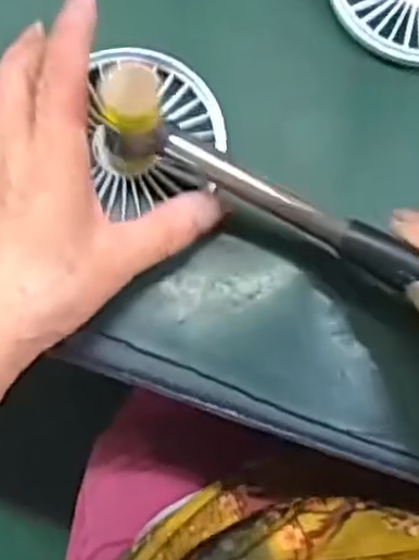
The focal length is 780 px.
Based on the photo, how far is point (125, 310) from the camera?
34.7 centimetres

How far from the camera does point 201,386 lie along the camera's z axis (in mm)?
343

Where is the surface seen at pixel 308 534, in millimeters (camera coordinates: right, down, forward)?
(47, 120, 384)

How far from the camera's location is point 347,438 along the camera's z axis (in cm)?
34.5

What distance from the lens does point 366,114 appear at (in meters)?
0.375

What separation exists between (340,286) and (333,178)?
0.184 ft

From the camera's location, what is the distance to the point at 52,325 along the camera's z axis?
0.304m

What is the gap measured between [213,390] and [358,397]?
6.3 cm

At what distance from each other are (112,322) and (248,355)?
61 mm

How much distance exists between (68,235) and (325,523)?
7.63 inches

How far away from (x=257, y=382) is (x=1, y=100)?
0.162m

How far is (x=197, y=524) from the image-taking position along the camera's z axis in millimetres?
470

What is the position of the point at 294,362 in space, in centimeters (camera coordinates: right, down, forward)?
(3.7, 3.5, 34.6)

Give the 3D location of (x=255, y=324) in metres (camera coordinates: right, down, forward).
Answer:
(0.020, 0.019, 0.344)

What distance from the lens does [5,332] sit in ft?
0.963

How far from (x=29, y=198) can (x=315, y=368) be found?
144 millimetres

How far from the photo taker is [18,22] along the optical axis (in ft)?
1.195

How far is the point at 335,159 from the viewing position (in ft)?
1.235
